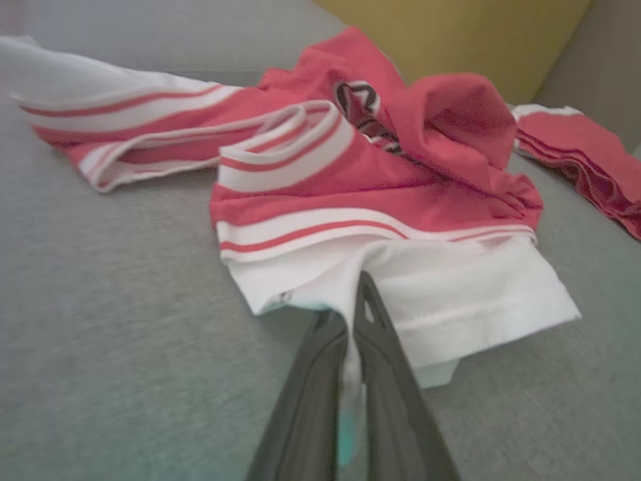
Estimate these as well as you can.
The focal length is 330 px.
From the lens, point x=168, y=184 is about 17.4 cm away.
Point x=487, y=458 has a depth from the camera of 10.7 cm.
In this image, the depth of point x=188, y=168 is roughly 17.6 cm.
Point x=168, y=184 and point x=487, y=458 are 18.6 cm apart.
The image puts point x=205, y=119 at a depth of 18.7 cm.
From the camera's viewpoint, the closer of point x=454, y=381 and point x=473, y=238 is point x=454, y=381.
